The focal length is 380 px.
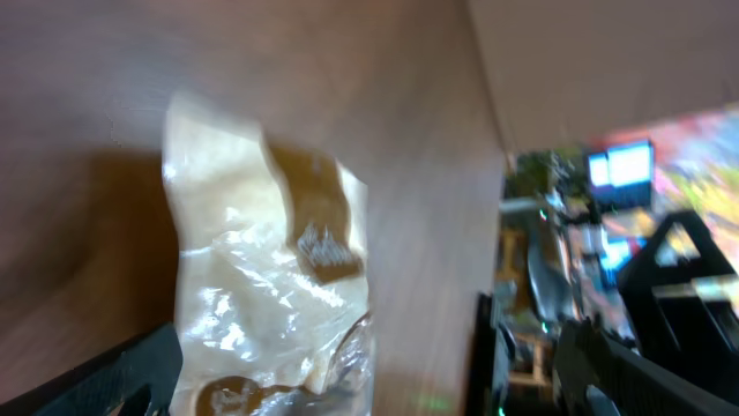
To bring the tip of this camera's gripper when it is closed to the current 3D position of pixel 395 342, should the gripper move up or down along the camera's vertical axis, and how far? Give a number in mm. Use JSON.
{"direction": "down", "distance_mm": 66}

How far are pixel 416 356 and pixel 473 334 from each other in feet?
0.59

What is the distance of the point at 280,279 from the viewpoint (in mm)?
139

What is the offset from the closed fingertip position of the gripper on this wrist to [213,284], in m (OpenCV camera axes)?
(-0.050, -0.009, 0.025)

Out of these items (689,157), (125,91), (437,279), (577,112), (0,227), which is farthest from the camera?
(689,157)

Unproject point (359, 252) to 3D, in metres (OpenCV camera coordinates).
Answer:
(-0.005, 0.021, 0.183)

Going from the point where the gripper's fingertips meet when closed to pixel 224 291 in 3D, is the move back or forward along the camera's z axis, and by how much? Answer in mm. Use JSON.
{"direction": "forward", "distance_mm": 28}

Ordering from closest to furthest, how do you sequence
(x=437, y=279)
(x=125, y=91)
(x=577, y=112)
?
(x=125, y=91) → (x=437, y=279) → (x=577, y=112)

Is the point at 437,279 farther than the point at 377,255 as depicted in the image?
Yes

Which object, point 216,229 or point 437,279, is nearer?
point 216,229

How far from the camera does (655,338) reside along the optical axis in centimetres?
24.1

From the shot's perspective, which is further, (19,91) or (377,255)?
(377,255)

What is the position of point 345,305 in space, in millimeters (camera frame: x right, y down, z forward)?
(-11, 42, 163)

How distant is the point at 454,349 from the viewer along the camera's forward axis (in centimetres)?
39.3

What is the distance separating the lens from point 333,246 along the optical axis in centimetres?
16.5

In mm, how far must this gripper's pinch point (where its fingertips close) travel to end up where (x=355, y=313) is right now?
74

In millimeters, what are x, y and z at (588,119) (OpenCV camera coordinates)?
(384, -157, 655)

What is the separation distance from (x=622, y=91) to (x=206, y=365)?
2.365 feet

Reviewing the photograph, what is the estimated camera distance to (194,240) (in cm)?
11.5

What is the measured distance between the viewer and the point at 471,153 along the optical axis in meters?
0.52

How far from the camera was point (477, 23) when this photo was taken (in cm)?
61.6

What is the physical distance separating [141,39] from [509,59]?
0.63 meters

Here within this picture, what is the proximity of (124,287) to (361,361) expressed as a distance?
0.10 m

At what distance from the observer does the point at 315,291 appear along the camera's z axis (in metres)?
0.15

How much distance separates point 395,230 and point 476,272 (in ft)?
0.80

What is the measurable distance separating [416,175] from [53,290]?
10.86 inches

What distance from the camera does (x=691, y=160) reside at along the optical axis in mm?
2023
